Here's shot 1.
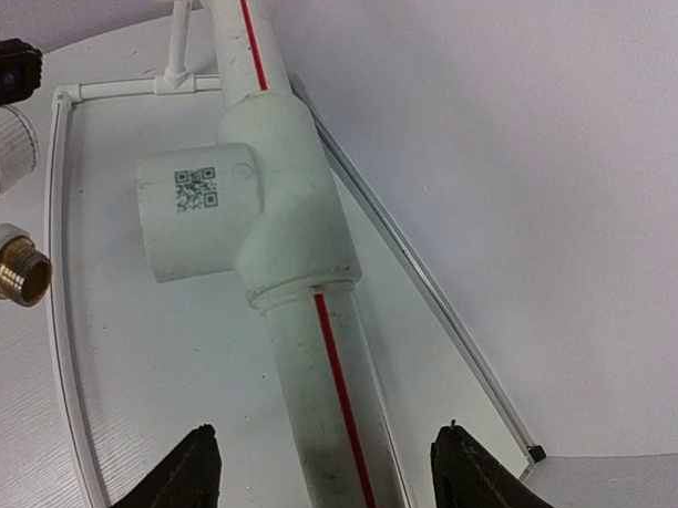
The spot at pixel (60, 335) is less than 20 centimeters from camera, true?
Nope
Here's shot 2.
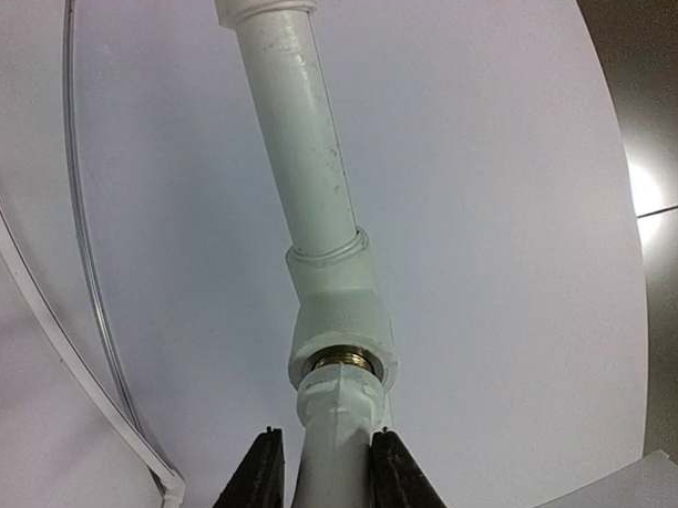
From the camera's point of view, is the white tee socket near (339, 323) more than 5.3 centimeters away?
Yep
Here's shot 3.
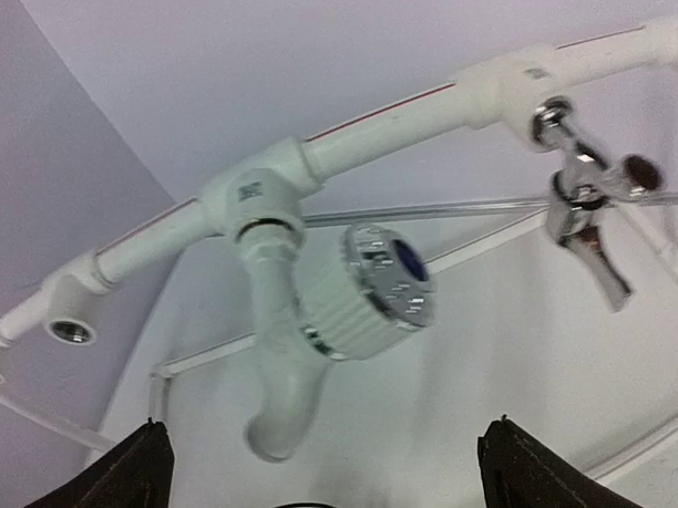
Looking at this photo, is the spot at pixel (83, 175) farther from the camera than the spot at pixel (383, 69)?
Yep
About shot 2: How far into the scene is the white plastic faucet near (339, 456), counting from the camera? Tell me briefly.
Depth: 8.3 centimeters.
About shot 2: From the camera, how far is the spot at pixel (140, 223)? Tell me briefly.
54.3 centimeters, roughly.
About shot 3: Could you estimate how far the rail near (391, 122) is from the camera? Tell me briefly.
Close to 18.3 centimeters.
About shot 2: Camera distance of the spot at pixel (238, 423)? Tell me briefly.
The camera is 55.8 centimeters from the spot at pixel (238, 423).
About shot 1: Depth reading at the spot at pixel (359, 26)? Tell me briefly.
It's roughly 50.3 centimeters from the lens.
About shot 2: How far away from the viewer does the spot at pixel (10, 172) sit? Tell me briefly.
Looks like 36.1 centimeters.
